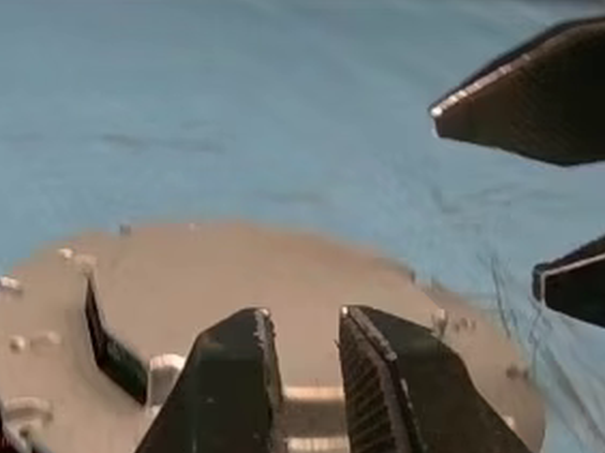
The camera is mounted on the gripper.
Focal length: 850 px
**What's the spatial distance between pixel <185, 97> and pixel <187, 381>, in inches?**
11.5 inches

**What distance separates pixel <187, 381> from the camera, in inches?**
3.2 inches

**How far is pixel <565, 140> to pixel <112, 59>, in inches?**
10.4 inches

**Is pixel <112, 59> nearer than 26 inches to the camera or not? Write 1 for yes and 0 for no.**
1

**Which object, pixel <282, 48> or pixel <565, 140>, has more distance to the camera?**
pixel <282, 48>

